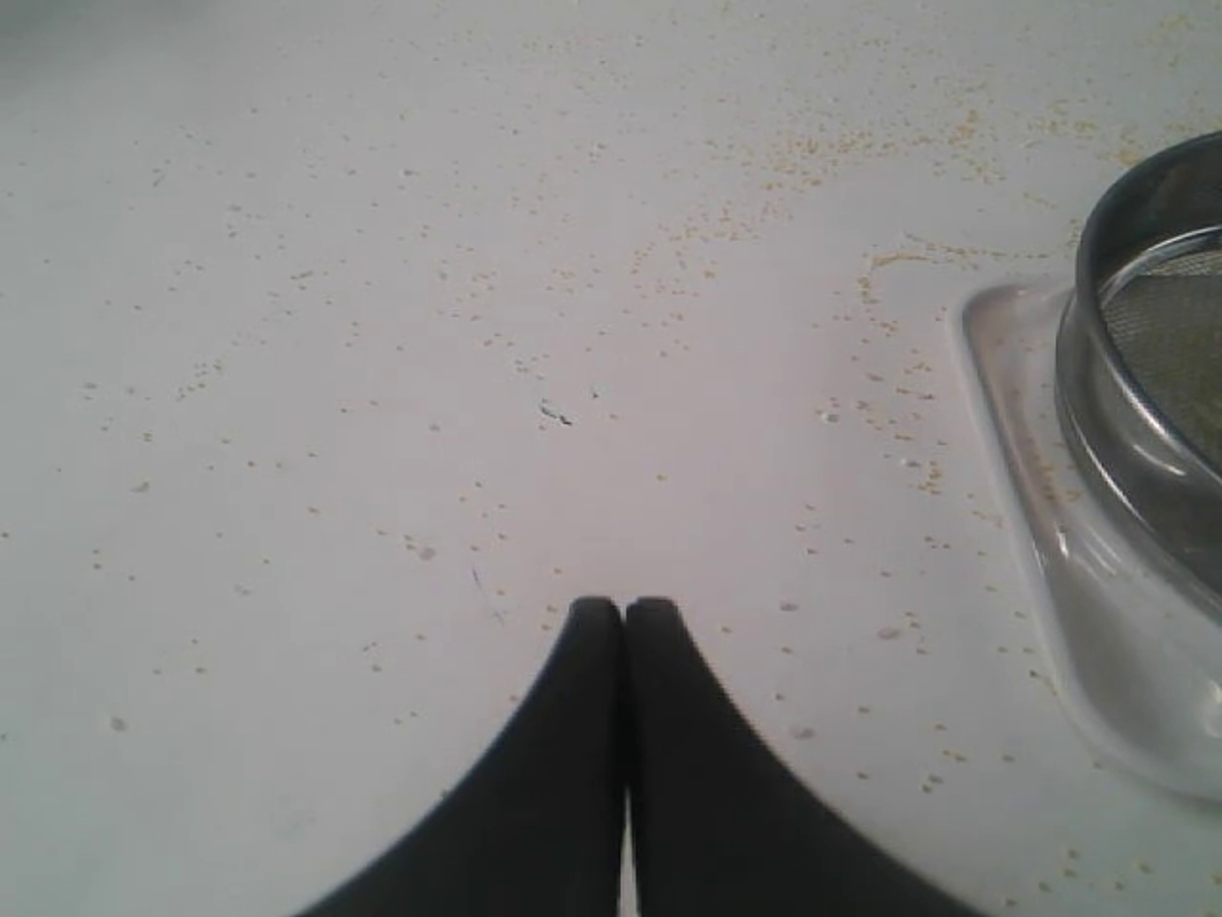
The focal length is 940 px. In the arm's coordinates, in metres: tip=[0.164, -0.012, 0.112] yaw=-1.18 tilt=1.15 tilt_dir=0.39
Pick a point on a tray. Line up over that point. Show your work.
Tray: at (1089, 631)
Going straight down, the gripper lands: below the picture
Gap right in the picture ≈ 0.127 m
Gap up in the picture ≈ 0.078 m
Picture right, in the arm's axes = (cos(yaw), sin(yaw)) = (cos(-1.18), sin(-1.18)) = (0.381, -0.925)
Picture up, in the arm's axes = (-sin(yaw), cos(yaw)) = (0.925, 0.381)
Move = gap right × picture right + gap up × picture up = 0.127 × (0.381, -0.925) + 0.078 × (0.925, 0.381) = (0.121, -0.088) m
Goal = tip + move = (0.164, -0.012) + (0.121, -0.088) = (0.285, -0.100) m
Length of the move = √(0.121² + (-0.088)²) = 0.150 m
Lined up to begin with (within 0.02 m)? 0.150 ≥ 0.02, so no
